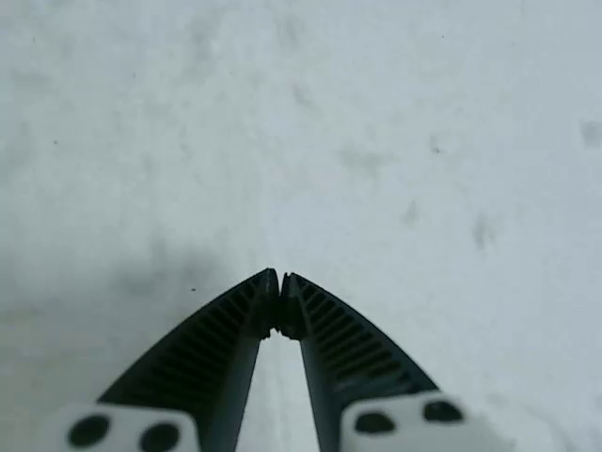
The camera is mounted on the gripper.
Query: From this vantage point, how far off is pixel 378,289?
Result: 14.6 centimetres.
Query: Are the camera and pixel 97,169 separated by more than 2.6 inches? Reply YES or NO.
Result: YES.
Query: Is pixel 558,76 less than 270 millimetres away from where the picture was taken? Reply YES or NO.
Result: YES.
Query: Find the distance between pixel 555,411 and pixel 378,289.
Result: 8.7 centimetres.
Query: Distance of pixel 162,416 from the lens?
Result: 7.3 centimetres.
